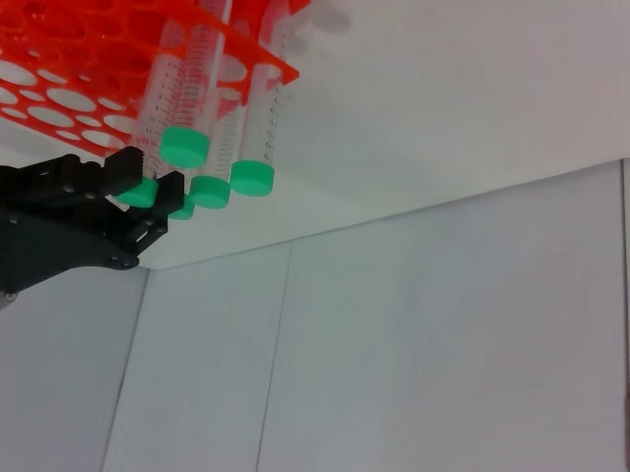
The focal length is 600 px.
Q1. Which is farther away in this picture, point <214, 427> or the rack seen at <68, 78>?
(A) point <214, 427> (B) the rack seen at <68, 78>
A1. (A) point <214, 427>

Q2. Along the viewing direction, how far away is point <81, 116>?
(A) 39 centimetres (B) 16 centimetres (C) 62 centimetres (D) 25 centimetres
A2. (A) 39 centimetres

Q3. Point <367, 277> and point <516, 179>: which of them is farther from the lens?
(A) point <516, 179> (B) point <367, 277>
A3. (B) point <367, 277>

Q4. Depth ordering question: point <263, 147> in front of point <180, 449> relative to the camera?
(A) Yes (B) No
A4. (A) Yes

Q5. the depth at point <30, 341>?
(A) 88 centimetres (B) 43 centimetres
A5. (A) 88 centimetres

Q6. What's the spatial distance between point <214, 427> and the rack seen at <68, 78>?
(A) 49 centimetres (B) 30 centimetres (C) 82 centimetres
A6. (A) 49 centimetres

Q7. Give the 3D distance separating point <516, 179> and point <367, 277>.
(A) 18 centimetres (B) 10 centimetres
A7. (A) 18 centimetres

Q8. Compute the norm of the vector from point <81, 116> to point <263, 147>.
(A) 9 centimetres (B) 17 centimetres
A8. (B) 17 centimetres

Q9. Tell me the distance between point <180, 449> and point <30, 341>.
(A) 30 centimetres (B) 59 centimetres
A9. (A) 30 centimetres

